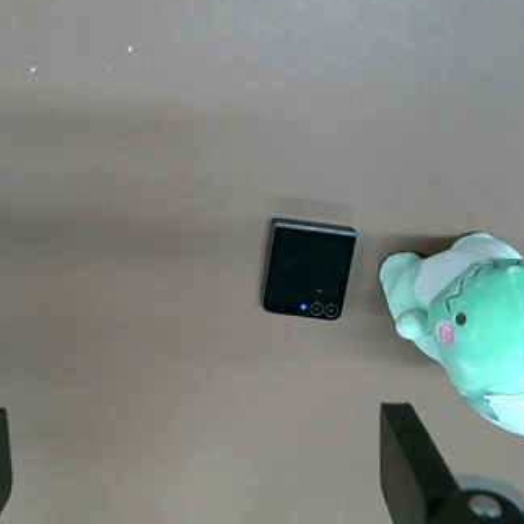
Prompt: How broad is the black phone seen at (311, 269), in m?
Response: 0.072 m.

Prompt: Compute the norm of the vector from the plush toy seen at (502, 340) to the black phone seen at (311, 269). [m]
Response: 0.189 m.

